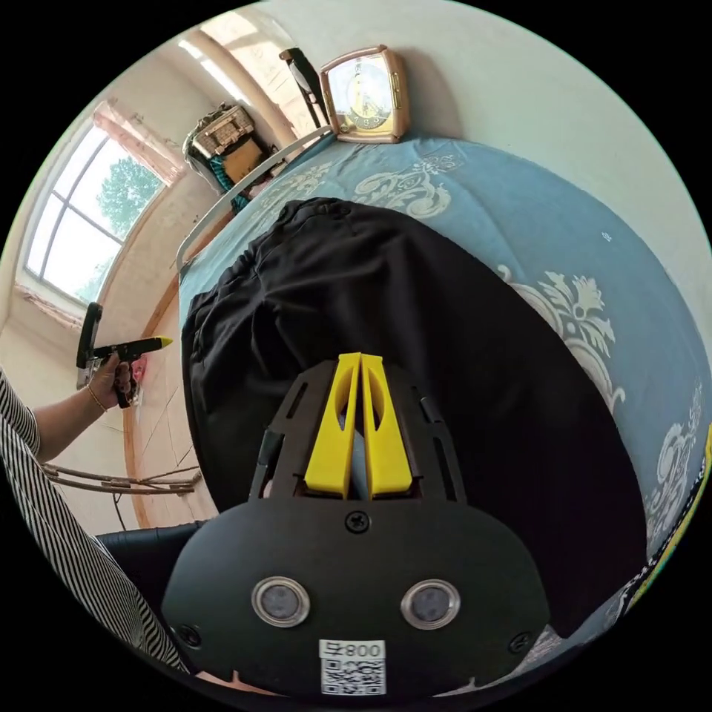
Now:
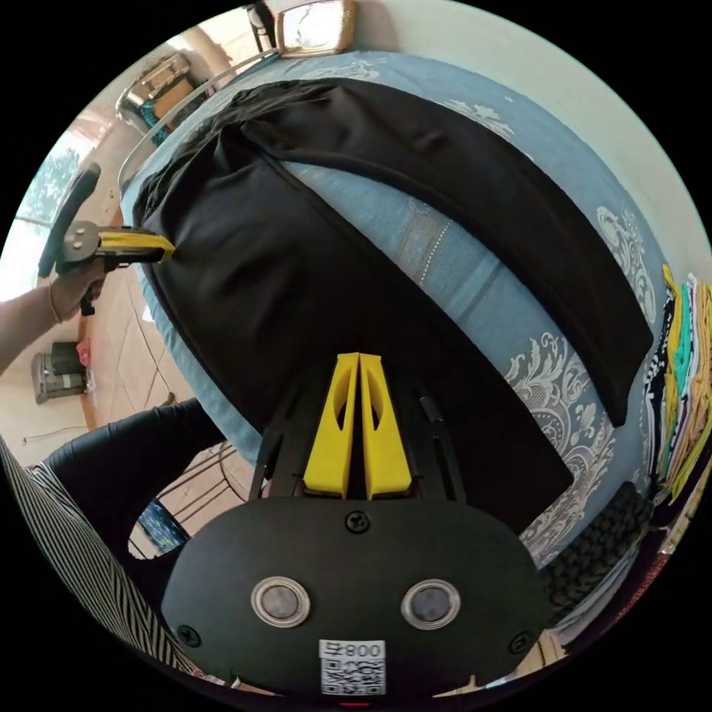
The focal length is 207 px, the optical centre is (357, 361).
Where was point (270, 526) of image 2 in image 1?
on the gripper
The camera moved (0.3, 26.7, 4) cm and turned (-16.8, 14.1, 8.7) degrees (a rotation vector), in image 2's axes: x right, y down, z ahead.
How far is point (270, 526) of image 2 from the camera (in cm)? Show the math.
In image 1: it moves with the camera, so can't triangulate
Depth by eye ≈ 4.1 cm
